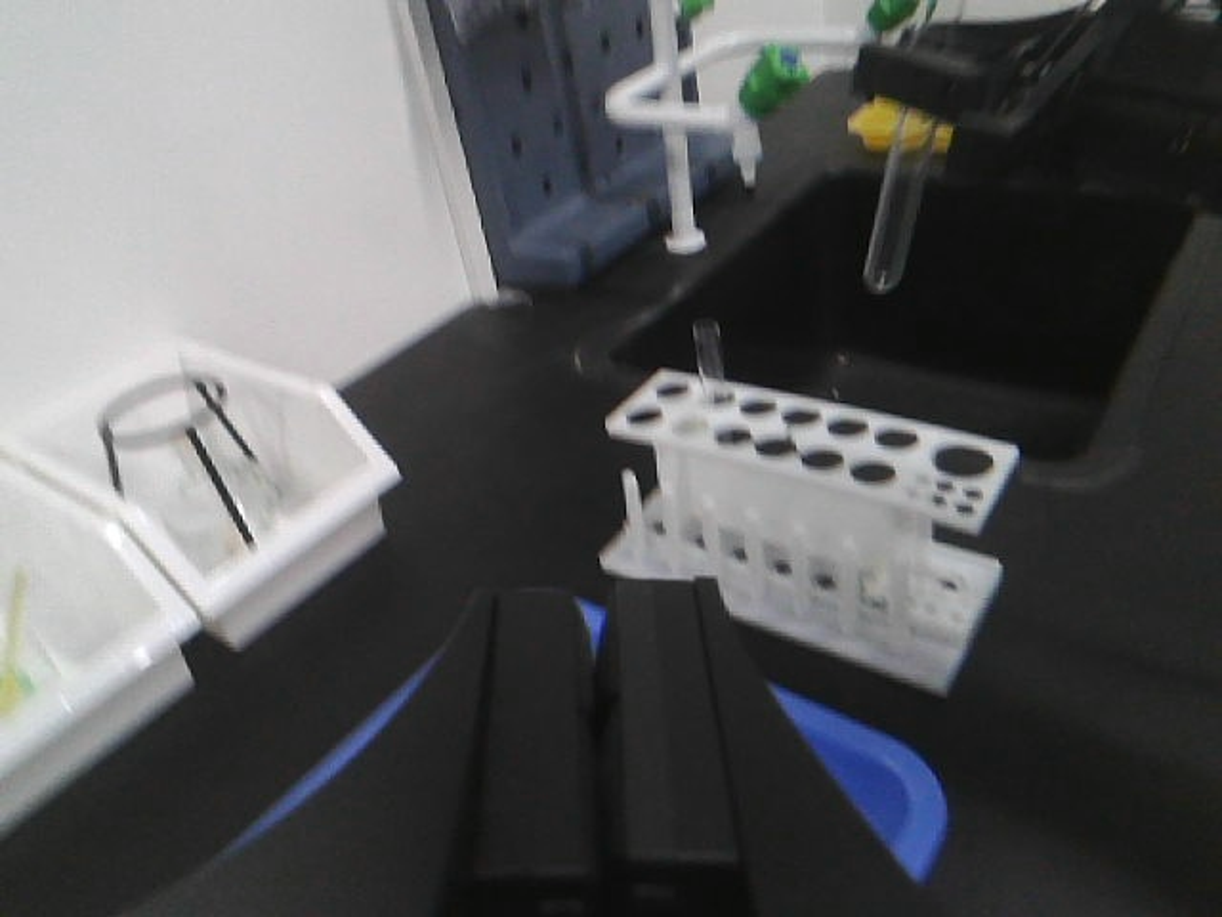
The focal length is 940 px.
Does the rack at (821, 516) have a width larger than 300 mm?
No
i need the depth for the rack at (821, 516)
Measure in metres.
0.520 m
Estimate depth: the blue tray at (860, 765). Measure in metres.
0.438 m
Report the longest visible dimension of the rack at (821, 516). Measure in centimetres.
20.1 cm
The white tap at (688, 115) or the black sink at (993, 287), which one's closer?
The white tap
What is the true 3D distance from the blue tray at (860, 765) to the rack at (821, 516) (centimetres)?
13.4 cm
